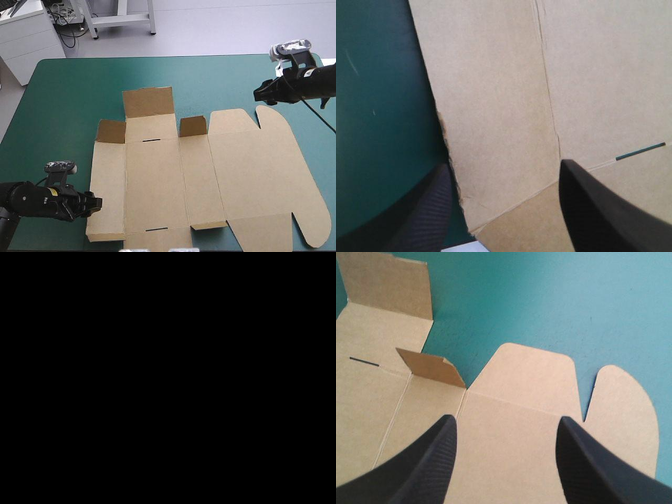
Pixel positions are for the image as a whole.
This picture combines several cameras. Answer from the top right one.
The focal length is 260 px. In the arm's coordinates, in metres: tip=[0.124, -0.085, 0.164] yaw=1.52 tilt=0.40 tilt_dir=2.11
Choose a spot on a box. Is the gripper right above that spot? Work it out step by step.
Box: pixel (494, 78)
Where the gripper would land: (466, 139)
Gap right in the image ≈ 0.026 m
Gap up in the image ≈ 0.045 m
Image right, in the arm's axes = (cos(yaw), sin(yaw)) = (cos(1.52), sin(1.52)) = (0.051, 0.999)
Image up, in the arm's axes = (-sin(yaw), cos(yaw)) = (-0.999, 0.051)
Move = gap right × image right + gap up × image up = 0.026 × (0.051, 0.999) + 0.045 × (-0.999, 0.051) = (-0.044, 0.028) m
New position = tip + move = (0.124, -0.085) + (-0.044, 0.028) = (0.080, -0.057) m
Length of the move = √((-0.044)² + 0.028²) = 0.052 m
Lined up (within 0.02 m)? 0.052 ≥ 0.02, so no
